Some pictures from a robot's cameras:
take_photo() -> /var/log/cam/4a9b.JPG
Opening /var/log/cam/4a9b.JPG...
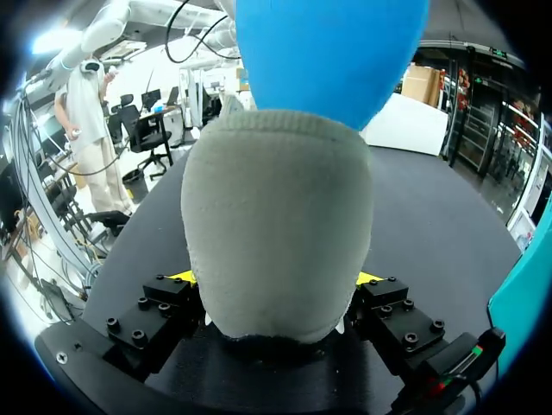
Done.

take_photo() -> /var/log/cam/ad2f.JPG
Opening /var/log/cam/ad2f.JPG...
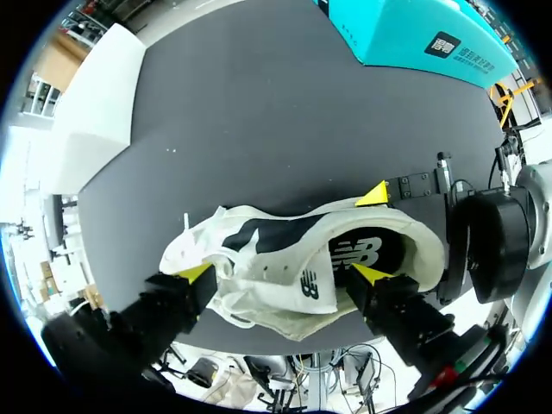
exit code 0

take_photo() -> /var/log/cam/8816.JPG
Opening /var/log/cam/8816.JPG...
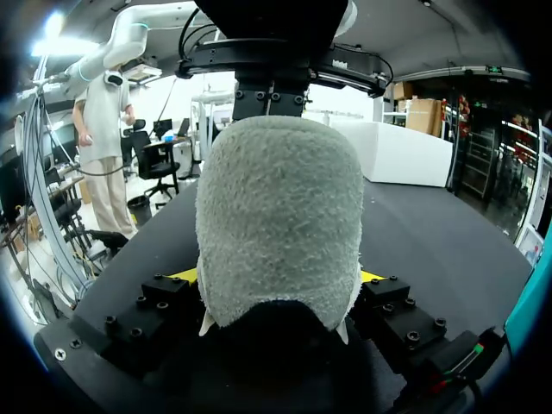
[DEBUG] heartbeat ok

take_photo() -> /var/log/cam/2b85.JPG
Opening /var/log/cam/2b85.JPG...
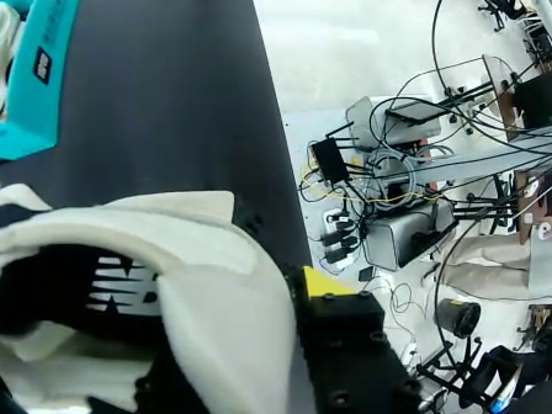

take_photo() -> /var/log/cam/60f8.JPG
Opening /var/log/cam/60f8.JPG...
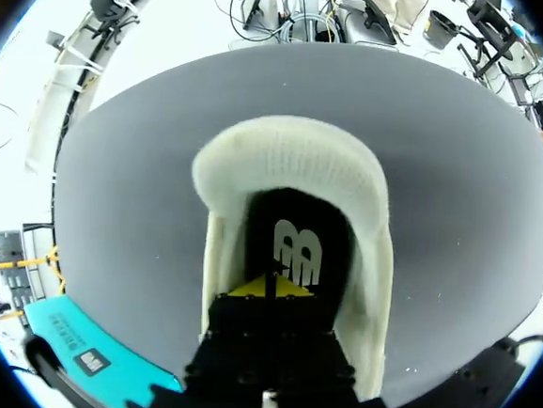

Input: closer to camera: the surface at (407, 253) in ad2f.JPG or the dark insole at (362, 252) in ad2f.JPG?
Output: The surface at (407, 253) in ad2f.JPG.
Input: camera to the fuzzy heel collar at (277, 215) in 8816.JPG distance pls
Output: About 55 mm.
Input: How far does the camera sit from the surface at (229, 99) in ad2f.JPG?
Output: About 210 mm.
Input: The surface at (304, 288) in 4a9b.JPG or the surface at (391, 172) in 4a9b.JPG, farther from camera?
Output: The surface at (391, 172) in 4a9b.JPG.
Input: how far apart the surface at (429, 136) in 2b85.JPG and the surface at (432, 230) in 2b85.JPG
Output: About 461 mm.
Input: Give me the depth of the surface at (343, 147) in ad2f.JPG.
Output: About 194 mm.
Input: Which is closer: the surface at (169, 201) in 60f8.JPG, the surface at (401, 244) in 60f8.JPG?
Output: The surface at (401, 244) in 60f8.JPG.
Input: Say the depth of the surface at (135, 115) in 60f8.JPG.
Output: About 187 mm.
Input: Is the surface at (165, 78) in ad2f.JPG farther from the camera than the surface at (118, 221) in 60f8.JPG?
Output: Yes.
